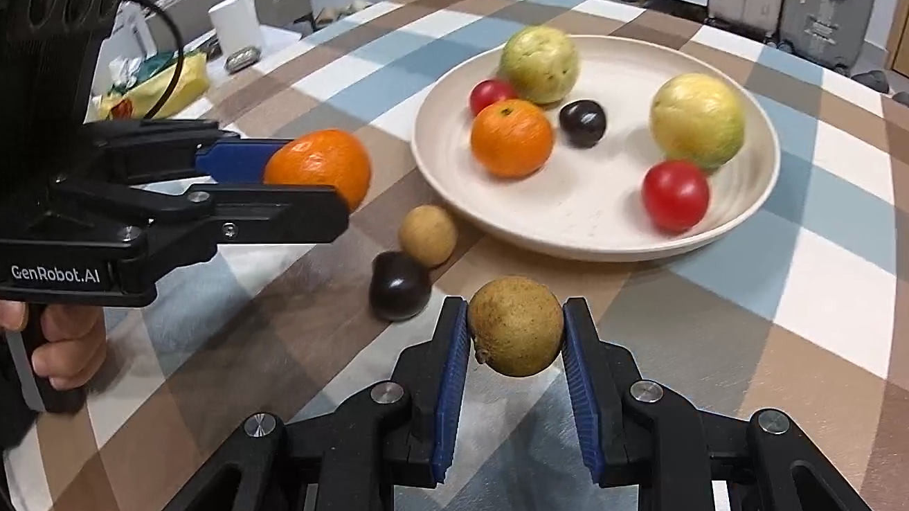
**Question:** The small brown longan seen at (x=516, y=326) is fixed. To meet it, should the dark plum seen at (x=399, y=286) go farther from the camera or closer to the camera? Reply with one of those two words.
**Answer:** closer

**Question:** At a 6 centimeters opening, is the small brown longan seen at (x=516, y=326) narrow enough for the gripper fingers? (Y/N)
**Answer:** Y

